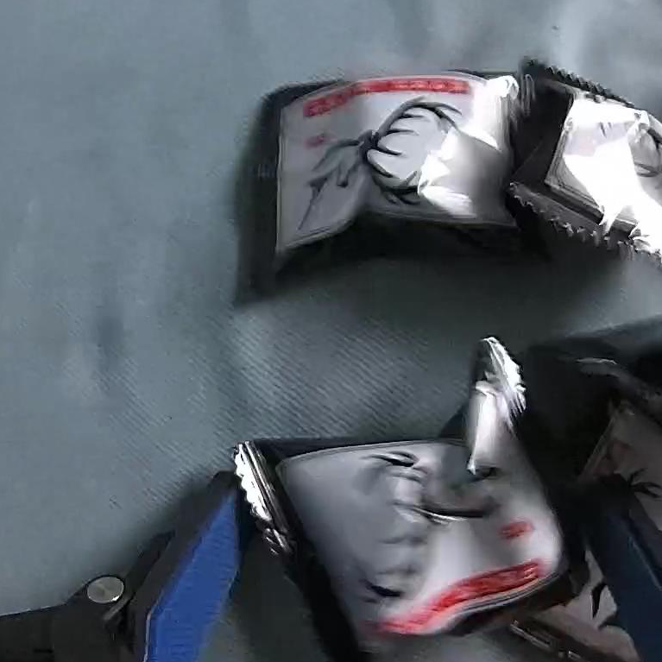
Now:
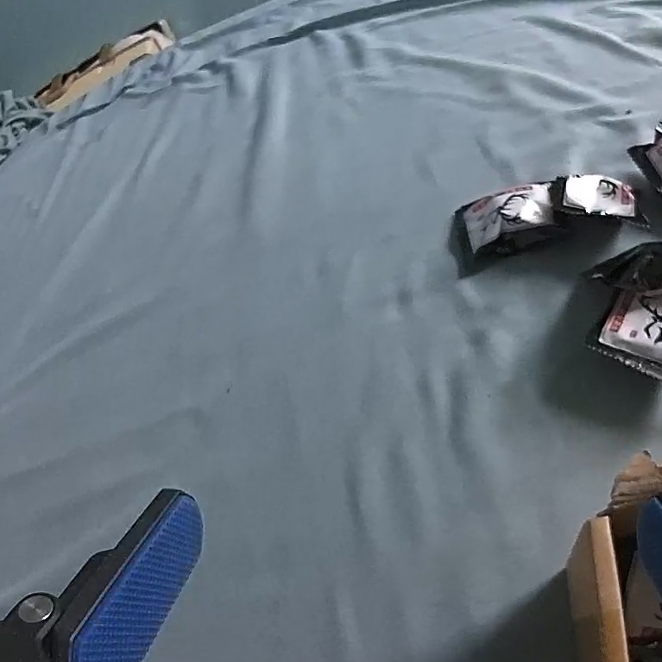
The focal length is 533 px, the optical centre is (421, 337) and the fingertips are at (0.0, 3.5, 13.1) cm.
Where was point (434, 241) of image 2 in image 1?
[198, 176]
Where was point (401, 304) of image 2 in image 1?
[100, 354]
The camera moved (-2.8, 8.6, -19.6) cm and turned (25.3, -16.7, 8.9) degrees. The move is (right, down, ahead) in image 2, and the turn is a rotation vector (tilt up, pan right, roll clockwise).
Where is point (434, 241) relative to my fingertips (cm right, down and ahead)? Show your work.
Match in image 1: (198, 176)
Lens distortion: large, but it mostly cancels out here
Without the rotation = (198, 176) rotated by (-25.3, 16.7, -8.9) degrees = (367, 442)
Disparity in y = 442 − 241 = 201 px
Pixels from centre = 442 − 337 = 105 px
Depth = (focal length × move down − pixels from centre × move ahead) ÷ disparity = (533 × 8.6 − 105 × (-19.6)) ÷ 201 = (4583.8 − (-2058)) ÷ 201 = 6641.8 ÷ 201 = 33.0 cm
Right of the camera = (x − centre x) × depth ÷ focal length = (434 − 421) × 33.0 ÷ 533 = 0.8 cm
Down from the camera = (y − centre y) × depth ÷ focal length = (241 − 337) × 33.0 ÷ 533 = -5.9 cm
Offset = (right, down, depth) − fingertips = (0.8, -5.9, 33.0) − (0.0, 3.5, 13.1) = (0.8, -9.4, 19.9) cm
Would closing now pinch that exact spot? no
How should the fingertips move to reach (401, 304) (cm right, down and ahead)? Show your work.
Match in image 1: (100, 354)
Lens distortion: large, but it mostly cancels out here
Without the rotation = (100, 354) rotated by (-25.3, 16.7, -8.9) degrees = (283, 633)
Disparity in y = 633 − 304 = 329 px
Pixels from centre = 633 − 337 = 296 px
Depth = (focal length × move down − pixels from centre × move ahead) ÷ disparity = (533 × 8.6 − 296 × (-19.6)) ÷ 329 = (4583.8 − (-5801.6)) ÷ 329 = 10385.4 ÷ 329 = 31.6 cm
Right of the camera = (x − centre x) × depth ÷ focal length = (401 − 421) × 31.6 ÷ 533 = -1.2 cm
Down from the camera = (y − centre y) × depth ÷ focal length = (304 − 337) × 31.6 ÷ 533 = -2.0 cm
Offset = (right, down, depth) − fingertips = (-1.2, -2.0, 31.6) − (0.0, 3.5, 13.1) = (-1.2, -5.5, 18.5) cm
Would closing now pinch that exact spot? no
